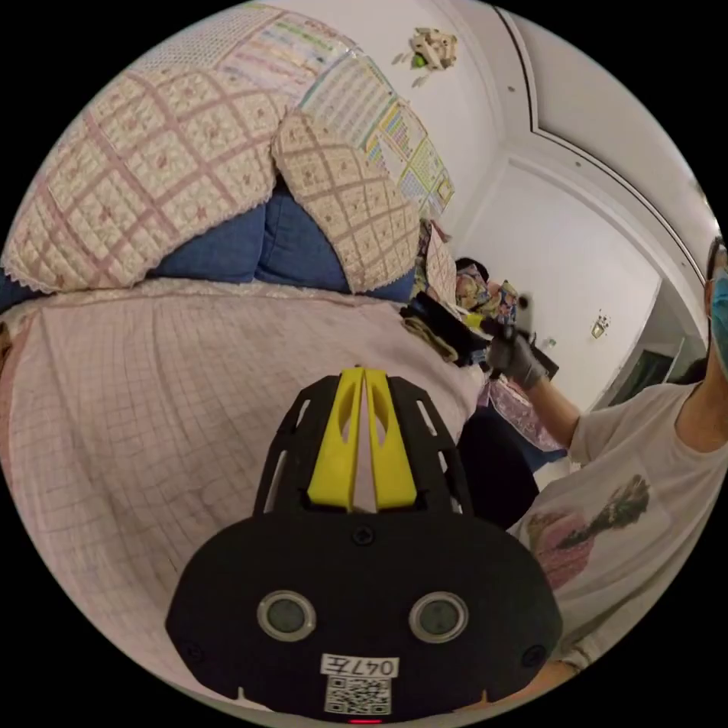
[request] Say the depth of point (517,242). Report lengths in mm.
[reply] 2681 mm from the camera.
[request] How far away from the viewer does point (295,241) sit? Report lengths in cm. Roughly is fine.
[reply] 80 cm, roughly.
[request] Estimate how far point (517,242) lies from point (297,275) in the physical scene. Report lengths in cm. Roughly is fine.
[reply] That's roughly 371 cm.
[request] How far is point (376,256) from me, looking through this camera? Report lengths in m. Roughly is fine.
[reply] It's roughly 1.18 m from the lens.
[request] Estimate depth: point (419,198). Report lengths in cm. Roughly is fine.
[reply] About 203 cm from the camera.
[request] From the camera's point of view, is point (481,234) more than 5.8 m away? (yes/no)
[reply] No.
